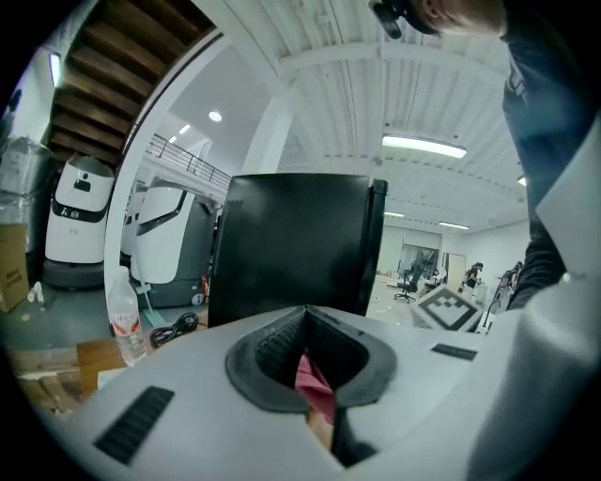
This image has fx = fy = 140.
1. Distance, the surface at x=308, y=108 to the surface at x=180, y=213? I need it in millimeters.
2055 millimeters.
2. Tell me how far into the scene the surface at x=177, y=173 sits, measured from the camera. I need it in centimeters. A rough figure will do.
419 centimeters.
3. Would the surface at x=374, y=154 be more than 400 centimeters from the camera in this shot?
Nope.
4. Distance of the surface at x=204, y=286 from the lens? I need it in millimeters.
1181 millimeters.
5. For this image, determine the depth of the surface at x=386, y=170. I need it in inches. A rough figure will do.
91 inches.
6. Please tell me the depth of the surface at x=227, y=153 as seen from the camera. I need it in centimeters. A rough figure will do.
602 centimeters.
